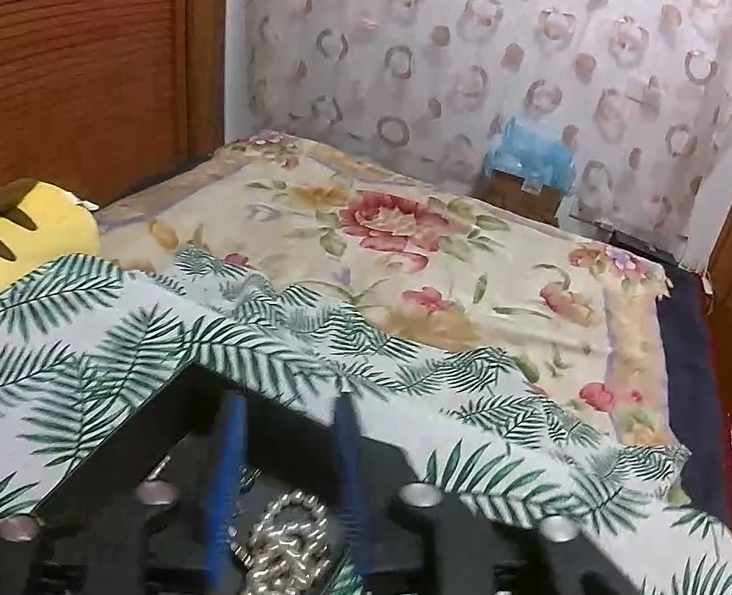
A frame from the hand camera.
the spot at x=263, y=113 → the spot at x=266, y=121 length (millimetres): 46
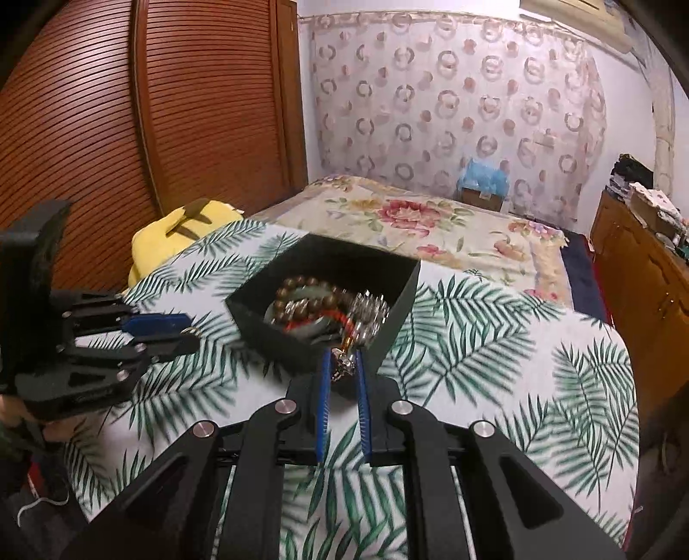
the spot at x=373, y=164 → the spot at x=165, y=184 length (millimetres): 1692
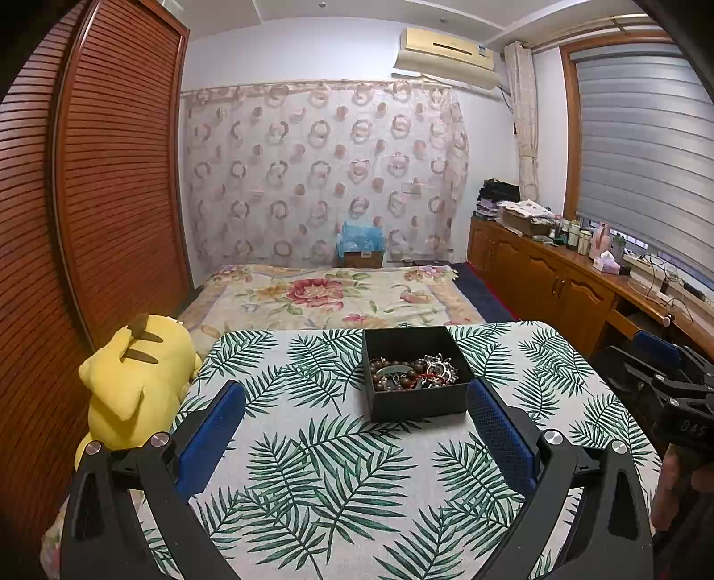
the spot at x=309, y=314 → the spot at x=439, y=159 length (millimetres): 1720
